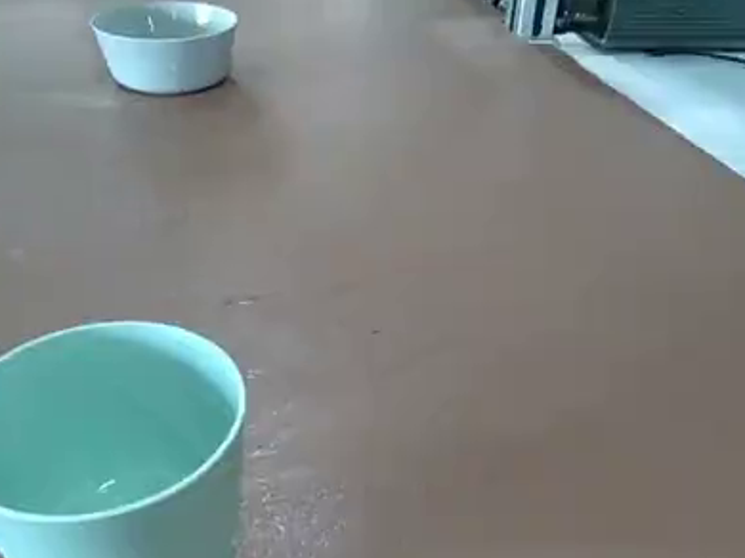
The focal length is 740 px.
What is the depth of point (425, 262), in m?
0.416
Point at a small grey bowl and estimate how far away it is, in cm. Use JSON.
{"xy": [163, 46], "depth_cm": 57.2}
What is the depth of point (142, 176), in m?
0.488
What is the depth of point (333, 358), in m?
0.346
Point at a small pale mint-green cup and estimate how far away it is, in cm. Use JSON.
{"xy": [90, 448], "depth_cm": 24.2}
